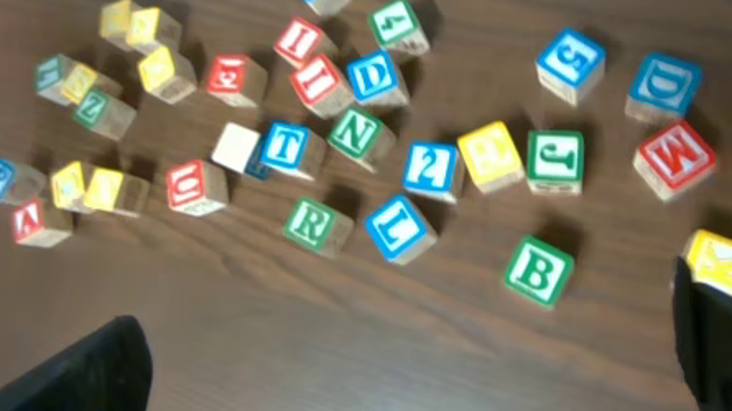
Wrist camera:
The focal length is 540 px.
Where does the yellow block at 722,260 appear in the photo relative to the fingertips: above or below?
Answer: Above.
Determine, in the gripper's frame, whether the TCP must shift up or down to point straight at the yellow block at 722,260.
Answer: Down.
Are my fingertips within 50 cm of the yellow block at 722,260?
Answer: Yes.
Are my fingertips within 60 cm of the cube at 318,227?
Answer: Yes.
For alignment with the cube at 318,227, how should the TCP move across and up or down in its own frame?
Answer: Left: 5.0 cm / down: 11.5 cm.
